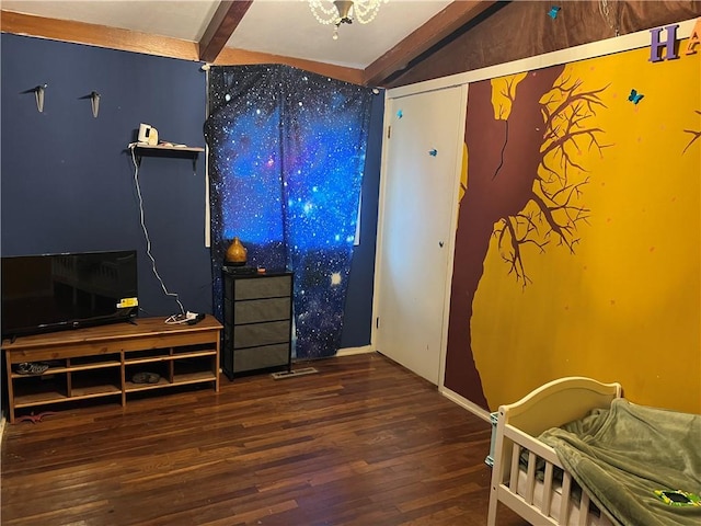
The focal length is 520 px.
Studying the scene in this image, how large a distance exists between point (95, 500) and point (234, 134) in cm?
241

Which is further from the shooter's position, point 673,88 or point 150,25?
point 150,25

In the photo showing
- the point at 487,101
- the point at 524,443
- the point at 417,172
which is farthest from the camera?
the point at 417,172

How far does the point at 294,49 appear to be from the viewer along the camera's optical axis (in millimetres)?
3764

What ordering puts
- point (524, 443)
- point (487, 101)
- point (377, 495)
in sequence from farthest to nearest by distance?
point (487, 101), point (377, 495), point (524, 443)

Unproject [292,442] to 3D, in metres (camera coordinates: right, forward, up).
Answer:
(-0.32, 2.91, -1.00)

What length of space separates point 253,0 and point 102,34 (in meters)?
1.06

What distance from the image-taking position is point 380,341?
14.7 ft

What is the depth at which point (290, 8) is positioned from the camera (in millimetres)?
3201

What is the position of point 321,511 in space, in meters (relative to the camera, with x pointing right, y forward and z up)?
(-0.13, 2.33, -1.11)

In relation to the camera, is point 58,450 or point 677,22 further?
point 58,450

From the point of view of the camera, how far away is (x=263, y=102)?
3.72m

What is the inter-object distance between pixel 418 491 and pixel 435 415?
86 centimetres

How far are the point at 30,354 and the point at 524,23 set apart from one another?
3.37m

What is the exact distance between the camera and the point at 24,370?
2934 mm

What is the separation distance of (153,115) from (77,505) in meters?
2.37

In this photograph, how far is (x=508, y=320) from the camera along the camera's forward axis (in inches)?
123

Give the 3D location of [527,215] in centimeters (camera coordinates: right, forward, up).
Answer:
(102, 299, 27)

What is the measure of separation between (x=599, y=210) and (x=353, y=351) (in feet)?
8.06

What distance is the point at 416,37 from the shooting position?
3557 millimetres

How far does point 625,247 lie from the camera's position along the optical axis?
245 centimetres

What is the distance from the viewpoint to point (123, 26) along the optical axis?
10.7ft

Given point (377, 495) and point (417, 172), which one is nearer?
point (377, 495)
